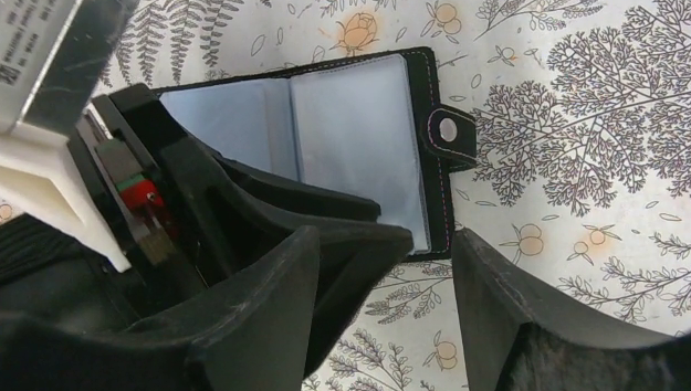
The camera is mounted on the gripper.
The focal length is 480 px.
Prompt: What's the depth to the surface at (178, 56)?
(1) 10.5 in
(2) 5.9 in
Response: 1

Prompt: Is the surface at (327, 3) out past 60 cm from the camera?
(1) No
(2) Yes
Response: 1

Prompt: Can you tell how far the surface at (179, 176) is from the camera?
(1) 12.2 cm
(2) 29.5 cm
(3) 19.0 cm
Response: 1

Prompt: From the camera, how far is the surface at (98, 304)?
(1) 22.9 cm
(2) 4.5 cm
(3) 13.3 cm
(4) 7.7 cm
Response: 3

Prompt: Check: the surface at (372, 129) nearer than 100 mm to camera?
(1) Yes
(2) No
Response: 2

